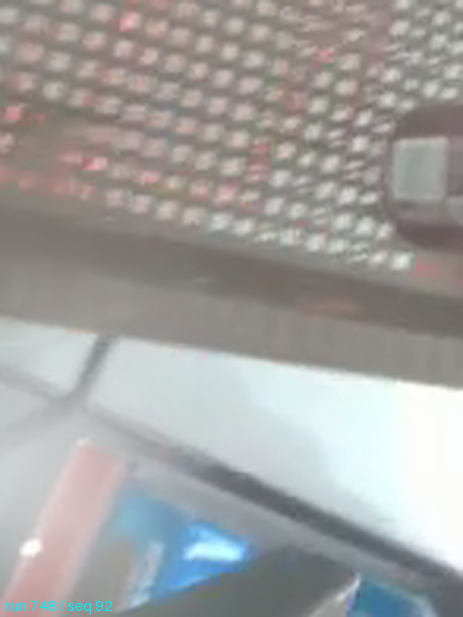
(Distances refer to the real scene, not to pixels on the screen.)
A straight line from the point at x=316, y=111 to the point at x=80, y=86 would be 4 in long.
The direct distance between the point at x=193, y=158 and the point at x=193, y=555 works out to 12 in.
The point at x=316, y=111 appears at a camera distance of 16 in.
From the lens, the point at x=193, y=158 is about 15 in away.
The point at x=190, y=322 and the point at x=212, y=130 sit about 4 in from each other.
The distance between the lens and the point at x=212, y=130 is 16 in.
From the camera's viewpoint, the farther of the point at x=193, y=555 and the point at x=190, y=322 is the point at x=193, y=555.
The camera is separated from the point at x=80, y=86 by 14 in.
